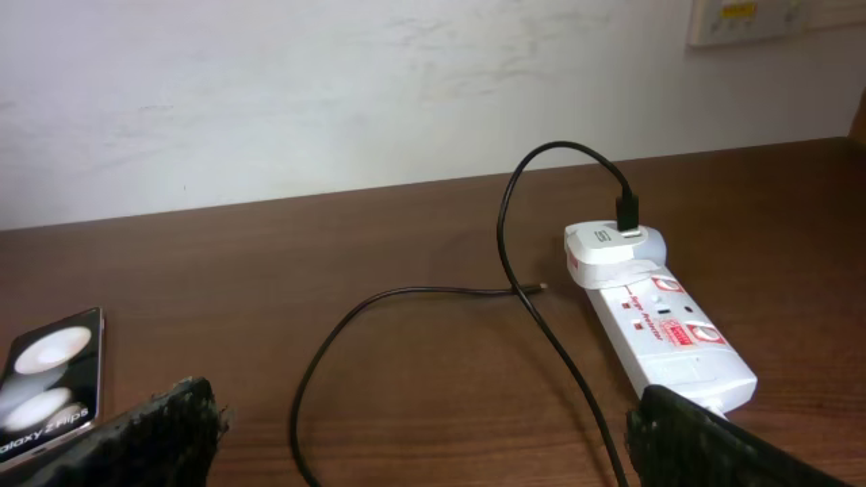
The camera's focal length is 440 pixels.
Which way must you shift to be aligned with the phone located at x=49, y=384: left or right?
Left
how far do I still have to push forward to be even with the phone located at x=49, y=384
Approx. 7.6 in
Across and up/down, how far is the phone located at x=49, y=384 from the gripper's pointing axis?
Left 11.9 in, then down 6.9 in
